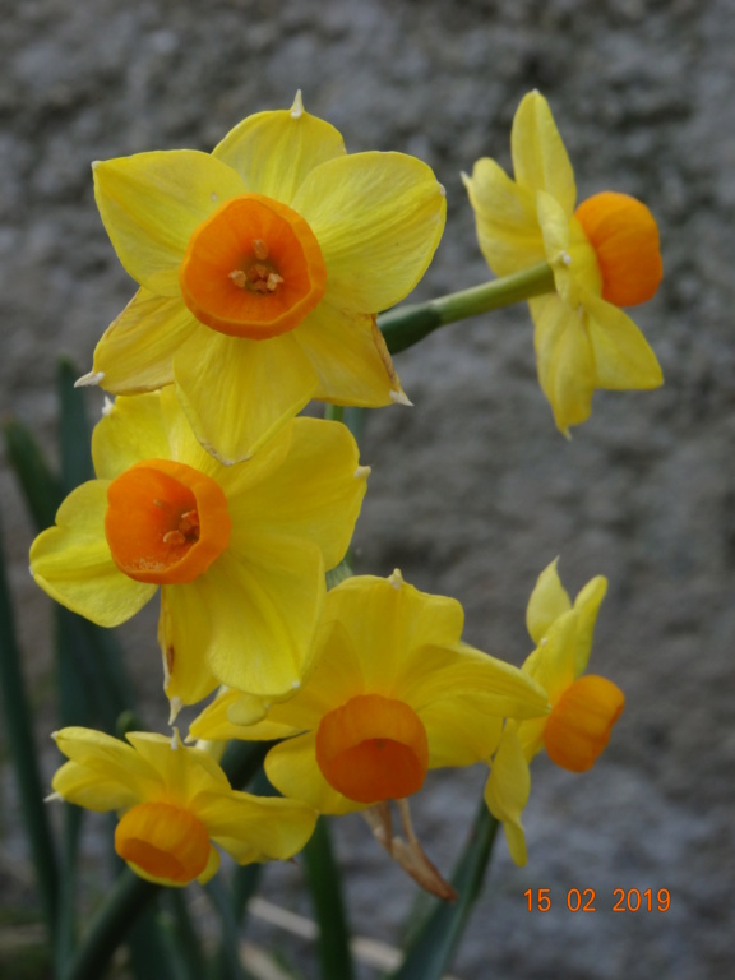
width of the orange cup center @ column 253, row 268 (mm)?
15 mm
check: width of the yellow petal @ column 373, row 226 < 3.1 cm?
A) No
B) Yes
B)
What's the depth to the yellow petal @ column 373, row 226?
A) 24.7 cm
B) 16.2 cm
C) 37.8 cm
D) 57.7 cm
B)
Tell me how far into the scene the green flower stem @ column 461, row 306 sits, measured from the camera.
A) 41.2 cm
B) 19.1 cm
B)
